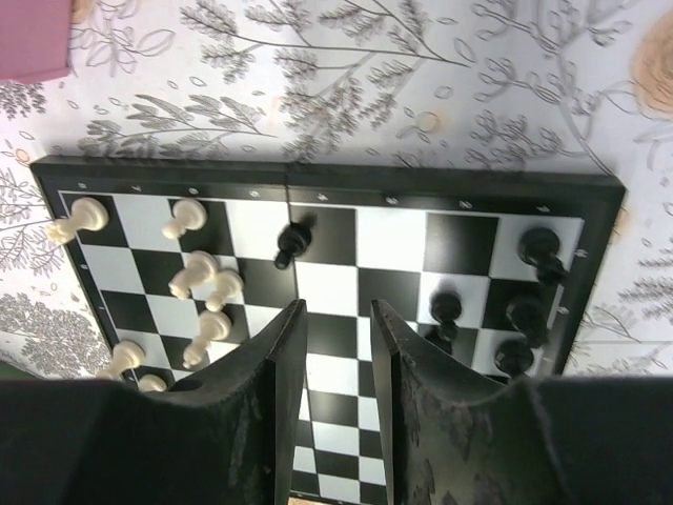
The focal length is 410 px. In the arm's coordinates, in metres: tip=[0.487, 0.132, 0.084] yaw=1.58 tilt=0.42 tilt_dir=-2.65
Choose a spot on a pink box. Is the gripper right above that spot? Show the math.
Pink box: at (34, 25)
Where the gripper would land: (361, 242)
Error right in the picture: about -0.138 m
Error up in the picture: about 0.093 m
Picture right, in the arm's axes = (cos(yaw), sin(yaw)) = (cos(1.58), sin(1.58)) = (-0.009, 1.000)
Picture up, in the arm's axes = (-sin(yaw), cos(yaw)) = (-1.000, -0.009)
Move = error right * picture right + error up * picture up = -0.138 * (-0.009, 1.000) + 0.093 * (-1.000, -0.009) = (-0.092, -0.139) m
Goal = tip + move = (0.487, 0.132) + (-0.092, -0.139) = (0.395, -0.007) m
Length of the move = sqrt((-0.092)^2 + (-0.139)^2) = 0.167 m
Lined up (within 0.02 m)? 0.167 >= 0.02, so no
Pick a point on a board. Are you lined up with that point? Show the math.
Board: at (398, 237)
Where the gripper would land: (361, 242)
Error right in the picture: about 0.017 m
Error up in the picture: about 0.005 m
Picture right, in the arm's axes = (cos(yaw), sin(yaw)) = (cos(1.58), sin(1.58)) = (-0.009, 1.000)
Picture up, in the arm's axes = (-sin(yaw), cos(yaw)) = (-1.000, -0.009)
Move = error right * picture right + error up * picture up = 0.017 * (-0.009, 1.000) + 0.005 * (-1.000, -0.009) = (-0.005, 0.017) m
Goal = tip + move = (0.487, 0.132) + (-0.005, 0.017) = (0.482, 0.149) m
Length of the move = sqrt((-0.005)^2 + 0.017^2) = 0.018 m
Lined up (within 0.02 m)? 0.018 < 0.02, so yes
